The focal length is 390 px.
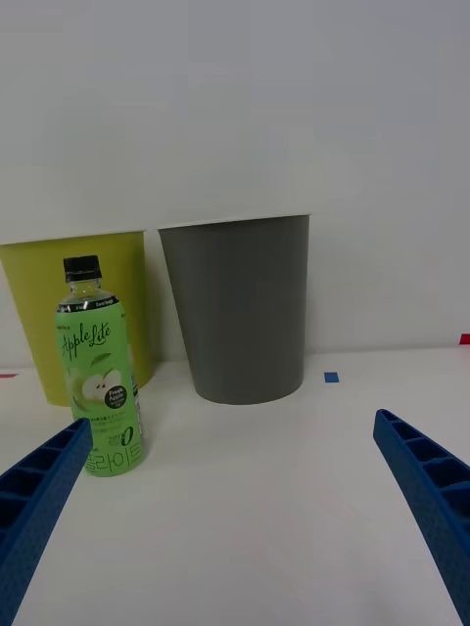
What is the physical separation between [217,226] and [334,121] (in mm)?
282

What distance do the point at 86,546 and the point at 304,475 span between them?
18.5 centimetres

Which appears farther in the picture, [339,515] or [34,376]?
[34,376]

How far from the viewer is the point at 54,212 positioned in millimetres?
631

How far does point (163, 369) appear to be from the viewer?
2.127ft

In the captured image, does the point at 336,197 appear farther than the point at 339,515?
Yes

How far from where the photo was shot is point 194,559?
0.266m

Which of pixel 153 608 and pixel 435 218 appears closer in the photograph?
pixel 153 608

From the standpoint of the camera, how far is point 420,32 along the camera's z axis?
51.3 centimetres

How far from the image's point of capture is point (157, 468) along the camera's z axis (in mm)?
375

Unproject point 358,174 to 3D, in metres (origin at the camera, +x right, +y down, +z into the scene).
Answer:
(0.187, -0.209, 0.572)

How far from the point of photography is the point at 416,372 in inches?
21.36

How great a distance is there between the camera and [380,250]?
1.975ft

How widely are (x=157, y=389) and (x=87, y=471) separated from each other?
0.651 ft

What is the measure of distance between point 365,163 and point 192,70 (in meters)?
0.287

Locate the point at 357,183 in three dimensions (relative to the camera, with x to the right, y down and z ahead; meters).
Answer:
(0.187, -0.197, 0.576)

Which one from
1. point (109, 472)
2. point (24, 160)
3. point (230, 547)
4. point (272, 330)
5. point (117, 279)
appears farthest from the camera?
point (24, 160)

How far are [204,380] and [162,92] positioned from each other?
42.4 cm

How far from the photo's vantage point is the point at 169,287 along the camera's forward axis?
0.655 m

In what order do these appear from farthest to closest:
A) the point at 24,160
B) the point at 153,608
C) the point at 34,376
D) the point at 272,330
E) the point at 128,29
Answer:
the point at 34,376, the point at 24,160, the point at 128,29, the point at 272,330, the point at 153,608

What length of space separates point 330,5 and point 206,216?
1.081 ft

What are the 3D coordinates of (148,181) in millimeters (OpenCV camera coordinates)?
(-134, -209, 603)

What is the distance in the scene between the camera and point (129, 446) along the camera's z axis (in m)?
0.364
